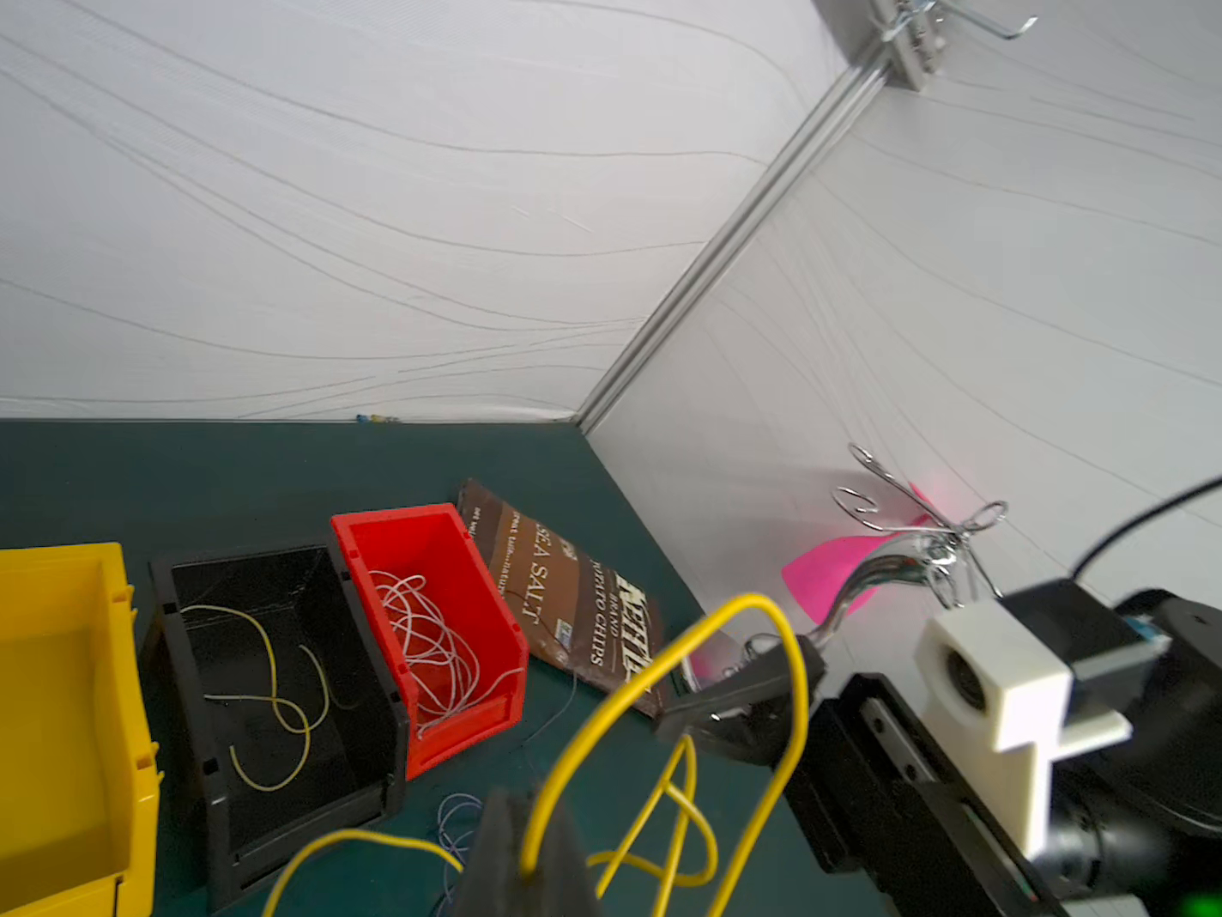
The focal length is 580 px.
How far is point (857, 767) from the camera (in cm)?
24.4
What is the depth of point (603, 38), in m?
0.47
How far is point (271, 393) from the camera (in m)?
0.57
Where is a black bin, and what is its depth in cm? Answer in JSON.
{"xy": [292, 588], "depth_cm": 43.7}
